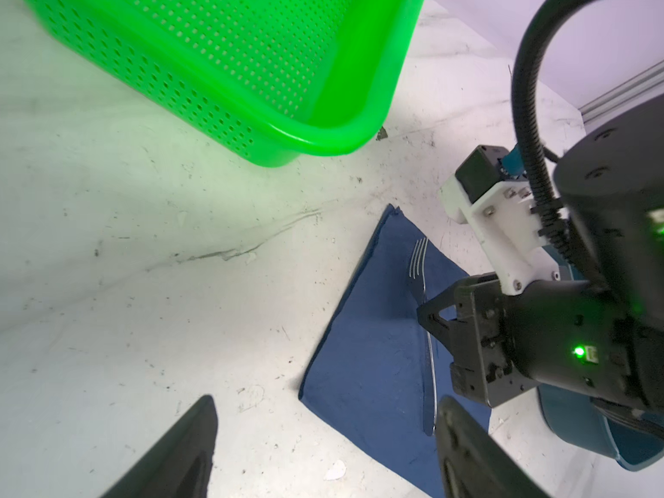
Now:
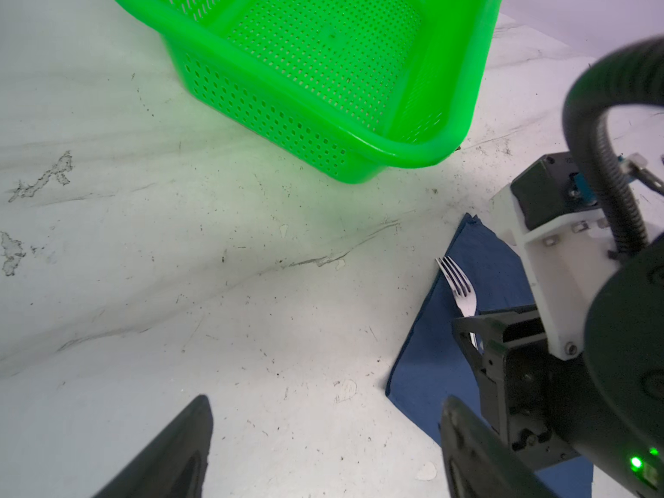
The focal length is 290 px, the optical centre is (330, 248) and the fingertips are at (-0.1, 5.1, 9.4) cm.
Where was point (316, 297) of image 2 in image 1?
[220, 296]
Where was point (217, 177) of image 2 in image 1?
[91, 149]
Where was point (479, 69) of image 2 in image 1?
[401, 53]
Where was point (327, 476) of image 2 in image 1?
[225, 493]
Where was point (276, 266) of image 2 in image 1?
[170, 261]
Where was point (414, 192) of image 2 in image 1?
[338, 180]
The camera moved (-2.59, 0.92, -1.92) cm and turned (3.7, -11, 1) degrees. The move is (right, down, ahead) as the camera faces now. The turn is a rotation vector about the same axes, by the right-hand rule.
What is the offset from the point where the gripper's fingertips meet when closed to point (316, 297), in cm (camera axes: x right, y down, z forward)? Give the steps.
Same point in image 1: (220, 296)
Lens distortion: small
Without the rotation = (220, 296) rotated by (-3.7, 11, -1) degrees = (280, 314)
Parallax in x = 280 - 316 = -36 px
Pixels from centre = 280 - 330 = -50 px
Depth = (focal length * move right - pixels from centre * move ahead) / parallax = (290 * (-2.59) - (-50) * (-1.92)) / (-36) = (-751.1 - 96) / (-36) = -847.1 / (-36) = 23.5 cm
Right of the camera ≈ -1.1 cm
Down from the camera ≈ 3.7 cm
From the fingertips = (right, down, depth) - fingertips = (-1.1, 3.7, 23.5) - (-0.1, 5.1, 9.4) = (-1.0, -1.4, 14.1) cm
Between the fingers? no
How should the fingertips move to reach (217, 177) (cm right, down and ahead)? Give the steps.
Same point in image 1: (91, 149)
Lens distortion: small
Without the rotation = (91, 149) rotated by (-3.7, 11, -1) degrees = (174, 183)
Parallax in x = 174 - 217 = -43 px
Pixels from centre = 174 - 330 = -156 px
Depth = (focal length * move right - pixels from centre * move ahead) / parallax = (290 * (-2.59) - (-156) * (-1.92)) / (-43) = (-751.1 - 299.52) / (-43) = -1050.62 / (-43) = 24.4 cm
Right of the camera ≈ -9.5 cm
Down from the camera ≈ -5.6 cm
From the fingertips = (right, down, depth) - fingertips = (-9.5, -5.6, 24.4) - (-0.1, 5.1, 9.4) = (-9.4, -10.7, 15.0) cm
Between the fingers? no
